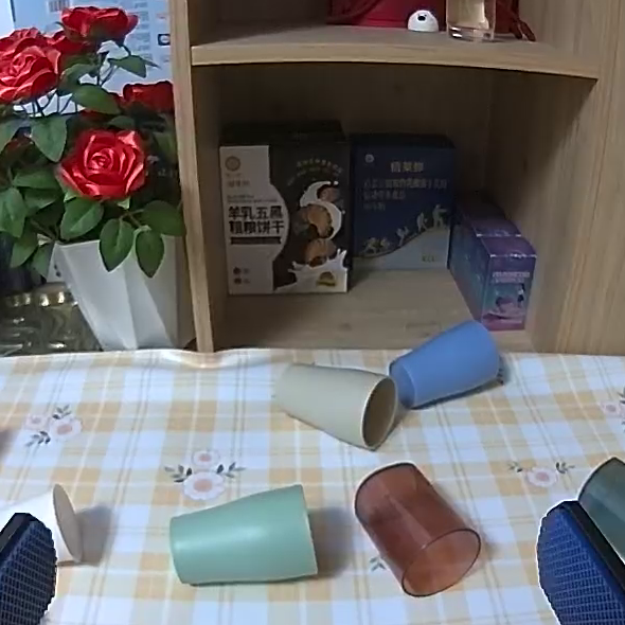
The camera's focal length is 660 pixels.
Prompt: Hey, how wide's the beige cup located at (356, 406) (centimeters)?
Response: 6.4cm.

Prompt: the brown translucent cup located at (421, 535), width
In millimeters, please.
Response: 64mm.

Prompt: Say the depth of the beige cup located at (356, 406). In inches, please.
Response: 23.4in.

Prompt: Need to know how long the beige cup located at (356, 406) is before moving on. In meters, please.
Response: 0.123m.

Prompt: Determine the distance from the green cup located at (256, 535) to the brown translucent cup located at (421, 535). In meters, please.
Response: 0.119m.

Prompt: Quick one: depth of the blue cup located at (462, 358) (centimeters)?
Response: 66.5cm.

